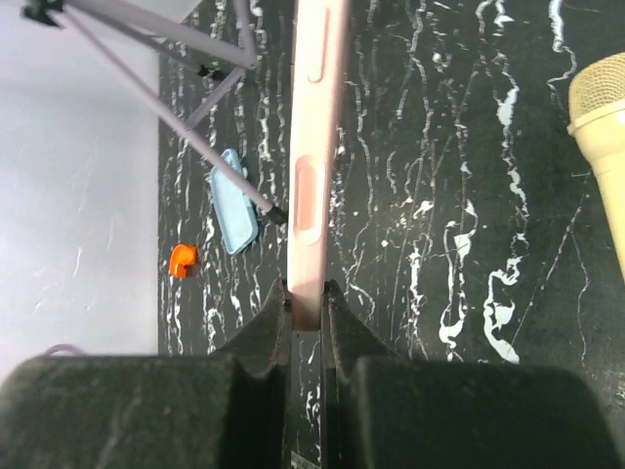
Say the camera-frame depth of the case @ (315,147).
10.6 centimeters

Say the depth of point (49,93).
73.0 centimeters

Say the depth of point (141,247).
83.7 centimeters

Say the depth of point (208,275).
64.2 centimeters

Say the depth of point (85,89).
77.2 centimeters

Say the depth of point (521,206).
28.0 centimeters

